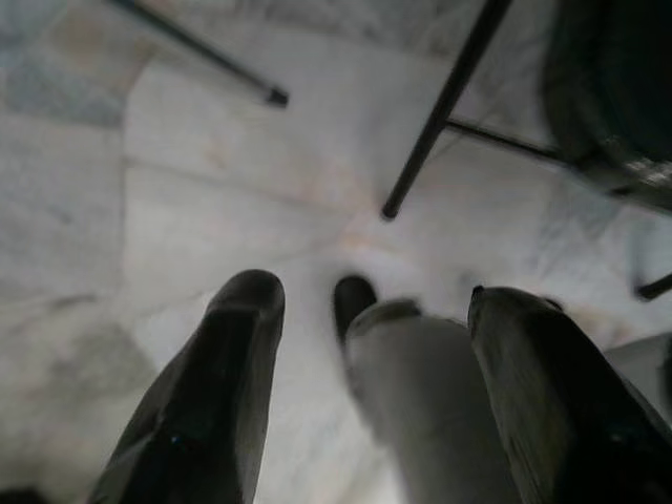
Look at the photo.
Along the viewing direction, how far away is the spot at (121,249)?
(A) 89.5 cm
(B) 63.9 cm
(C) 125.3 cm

(B)

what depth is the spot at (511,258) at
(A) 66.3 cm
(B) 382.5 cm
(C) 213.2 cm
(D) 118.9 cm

(A)

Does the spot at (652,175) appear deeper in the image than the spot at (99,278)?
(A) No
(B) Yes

(A)

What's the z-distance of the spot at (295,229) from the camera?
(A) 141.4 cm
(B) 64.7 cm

(B)

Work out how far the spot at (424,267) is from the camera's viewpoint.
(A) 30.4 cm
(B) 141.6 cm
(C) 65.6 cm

(C)

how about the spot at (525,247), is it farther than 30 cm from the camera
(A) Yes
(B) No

(A)

